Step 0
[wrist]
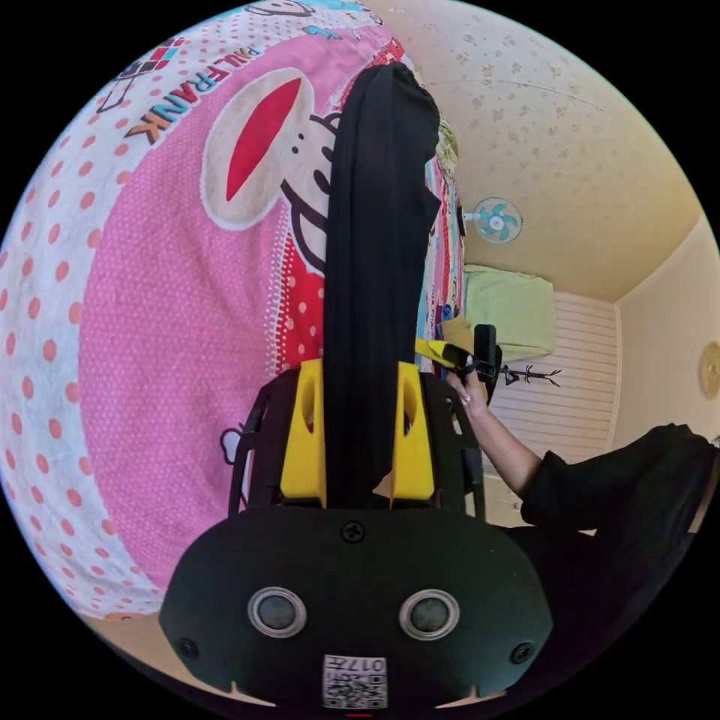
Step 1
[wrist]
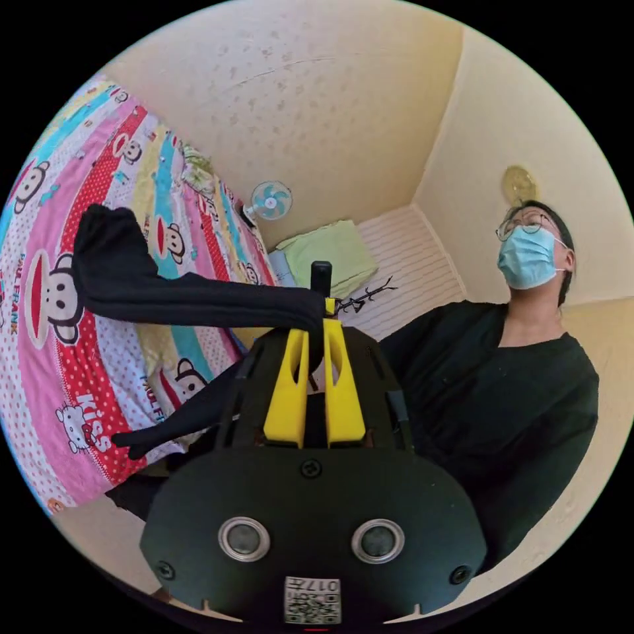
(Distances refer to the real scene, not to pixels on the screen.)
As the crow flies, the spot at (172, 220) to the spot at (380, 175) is 227.7 cm.
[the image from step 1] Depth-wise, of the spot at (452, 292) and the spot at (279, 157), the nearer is the spot at (279, 157).
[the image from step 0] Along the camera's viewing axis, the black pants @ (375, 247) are 21.8 cm out.
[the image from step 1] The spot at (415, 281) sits 254.1 cm from the camera.
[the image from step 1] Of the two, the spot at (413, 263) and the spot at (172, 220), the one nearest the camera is the spot at (172, 220).
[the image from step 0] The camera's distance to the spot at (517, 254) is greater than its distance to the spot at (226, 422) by 152.8 cm.
